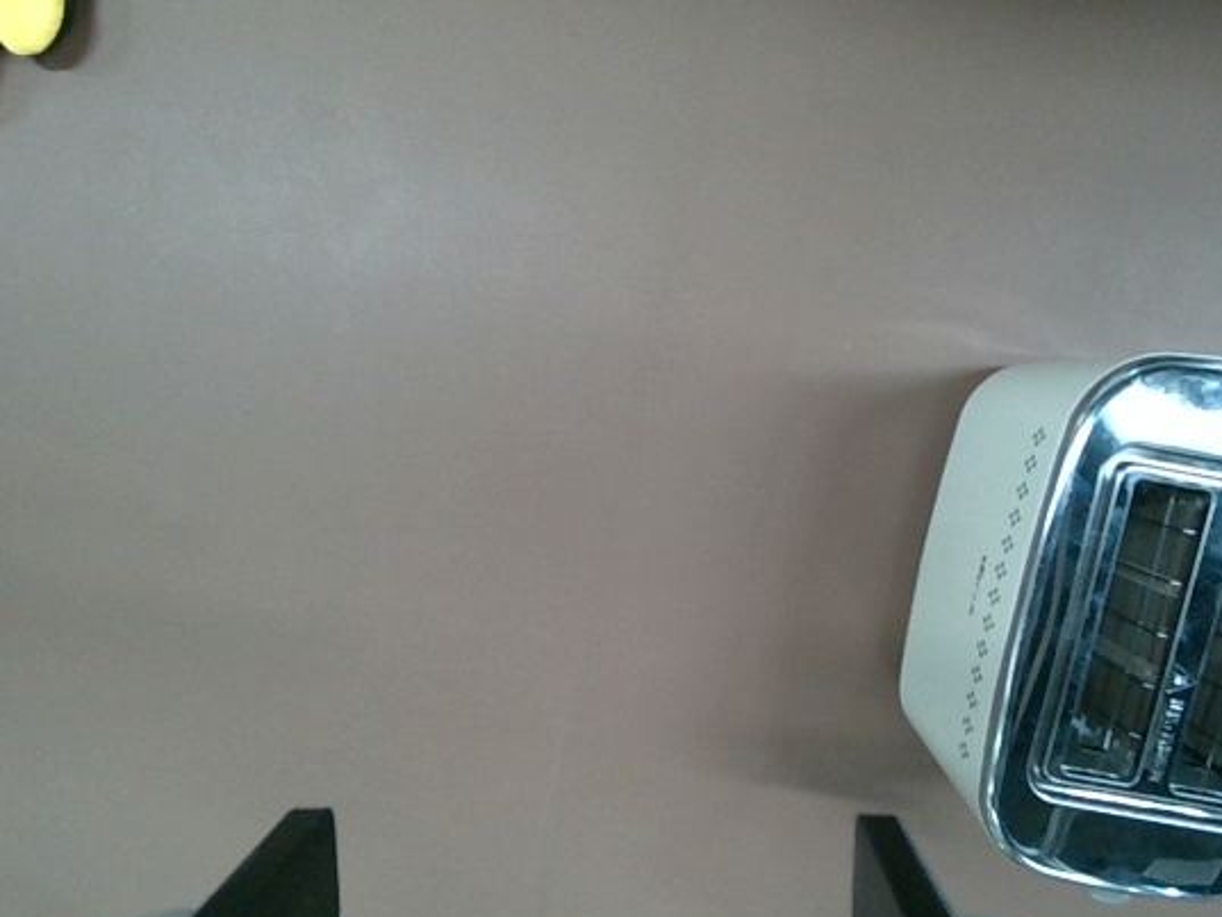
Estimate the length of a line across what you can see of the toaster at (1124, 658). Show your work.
Physical size ≈ 24.1 cm
Opposite edges: (1066, 876), (1205, 357)
Size in pixels = √((1205 − 1066)² + (876 − 357)²) = 537 px
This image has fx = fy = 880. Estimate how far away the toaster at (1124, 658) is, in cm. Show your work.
Depth = focal length × physical size ÷ size in pixels = 880 × 24.1 ÷ 537 = 39.5 cm
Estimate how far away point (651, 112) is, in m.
0.530
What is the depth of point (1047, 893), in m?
0.594
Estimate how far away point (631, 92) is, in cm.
52.9
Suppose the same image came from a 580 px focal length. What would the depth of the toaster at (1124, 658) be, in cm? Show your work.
Depth = focal length × physical size ÷ size in pixels = 580 × 24.1 ÷ 537 = 26.0 cm
